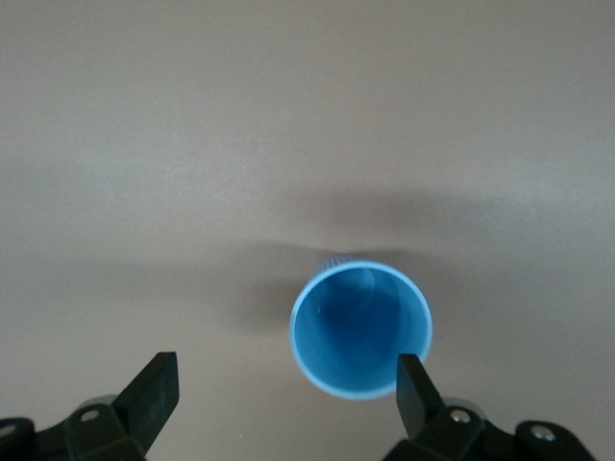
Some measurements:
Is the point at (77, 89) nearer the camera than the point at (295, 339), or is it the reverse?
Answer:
Closer: the point at (295, 339)
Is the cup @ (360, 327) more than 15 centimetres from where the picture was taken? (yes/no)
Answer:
Yes.
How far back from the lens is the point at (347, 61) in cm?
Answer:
The point at (347, 61) sits about 29.4 centimetres away.
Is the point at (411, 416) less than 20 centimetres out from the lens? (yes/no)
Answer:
Yes.
